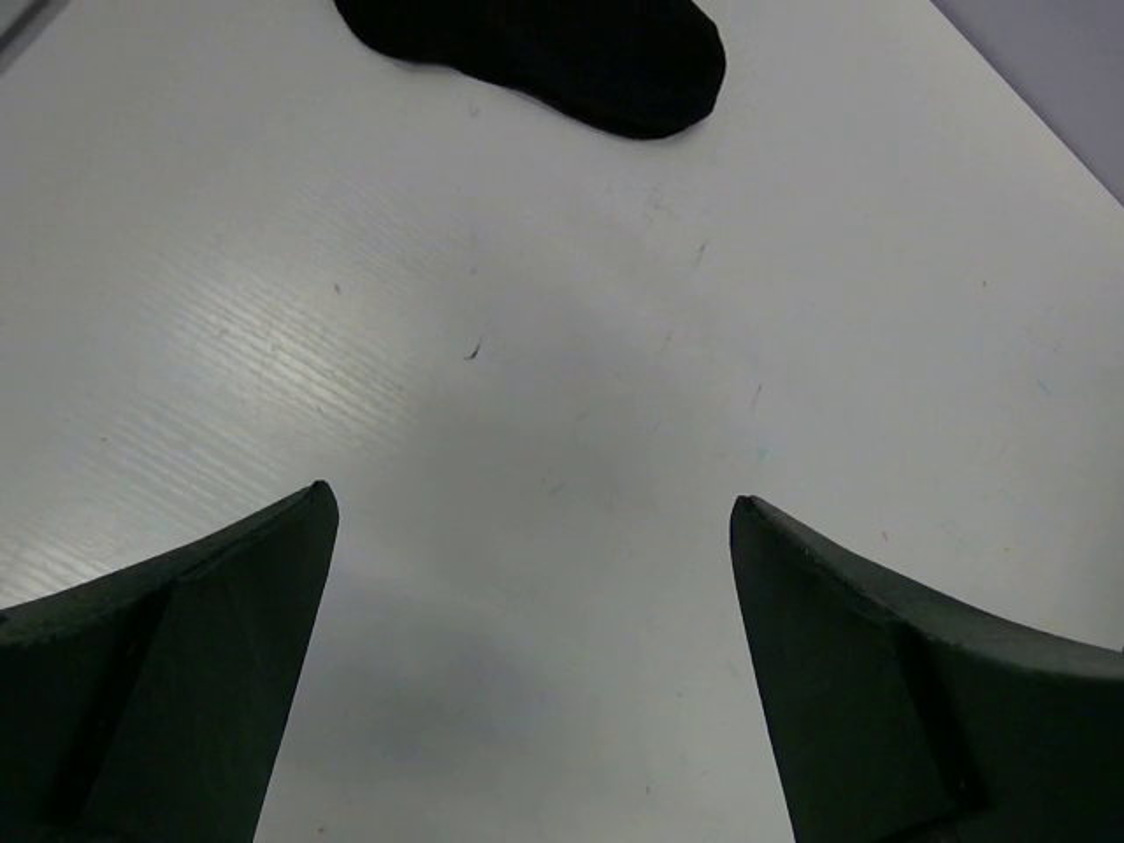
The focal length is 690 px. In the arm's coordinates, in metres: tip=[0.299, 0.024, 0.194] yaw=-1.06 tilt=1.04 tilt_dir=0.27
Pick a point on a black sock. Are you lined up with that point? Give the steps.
Black sock: at (634, 69)
Going straight down, the gripper lands at: (396, 503)
Gap right in the image ≈ 0.114 m
Gap up in the image ≈ 0.233 m
Image right, in the arm's axes = (cos(yaw), sin(yaw)) = (cos(-1.06), sin(-1.06)) = (0.489, -0.872)
Image up, in the arm's axes = (-sin(yaw), cos(yaw)) = (0.872, 0.489)
Move = gap right × image right + gap up × image up = 0.114 × (0.489, -0.872) + 0.233 × (0.872, 0.489) = (0.259, 0.015) m
Target = tip + move = (0.299, 0.024) + (0.259, 0.015) = (0.558, 0.039) m
Distance to move = √(0.259² + 0.015²) = 0.259 m
Lined up (within 0.02 m)? 0.259 ≥ 0.02, so no
